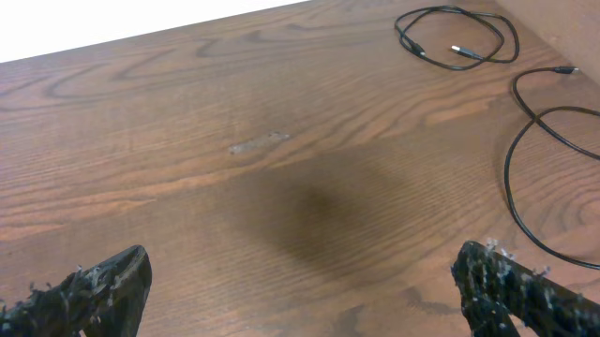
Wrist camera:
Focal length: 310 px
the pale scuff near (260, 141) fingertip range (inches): 12.8
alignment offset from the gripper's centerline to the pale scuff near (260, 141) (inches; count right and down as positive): [-2.0, 2.7]
